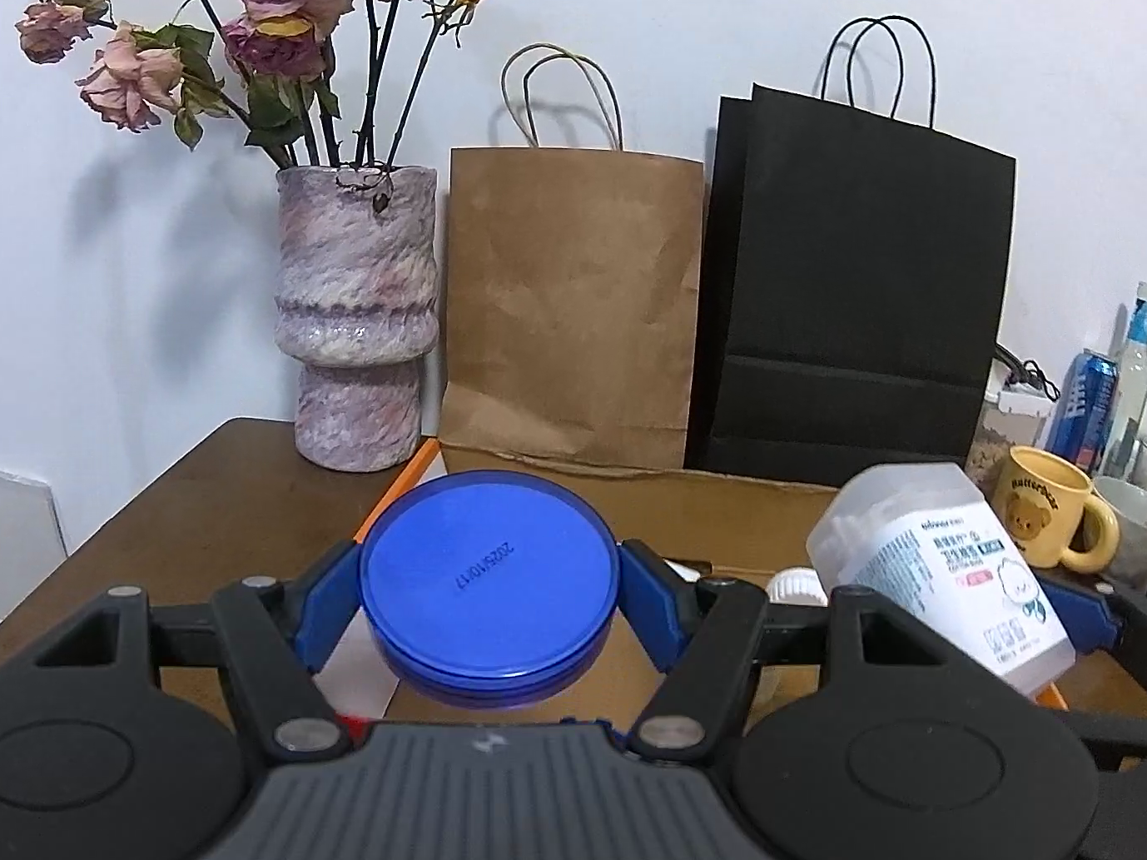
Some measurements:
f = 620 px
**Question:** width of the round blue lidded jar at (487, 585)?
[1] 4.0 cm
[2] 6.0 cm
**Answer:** [2]

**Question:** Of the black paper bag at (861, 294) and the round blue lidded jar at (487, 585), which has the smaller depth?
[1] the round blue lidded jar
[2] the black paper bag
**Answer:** [1]

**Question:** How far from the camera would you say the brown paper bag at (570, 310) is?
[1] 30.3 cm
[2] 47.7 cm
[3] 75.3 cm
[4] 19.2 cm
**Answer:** [2]

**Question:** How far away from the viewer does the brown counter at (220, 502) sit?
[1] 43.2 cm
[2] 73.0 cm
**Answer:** [1]

